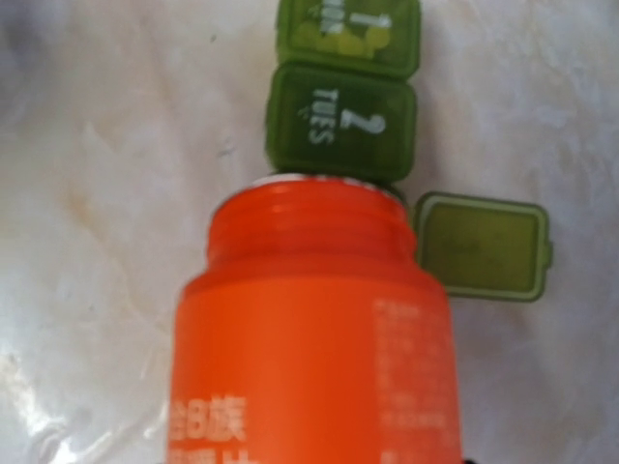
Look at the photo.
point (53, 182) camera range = 0.139 m
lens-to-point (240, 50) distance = 0.148 m
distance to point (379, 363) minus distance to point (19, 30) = -0.071 m
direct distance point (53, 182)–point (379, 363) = 0.117 m
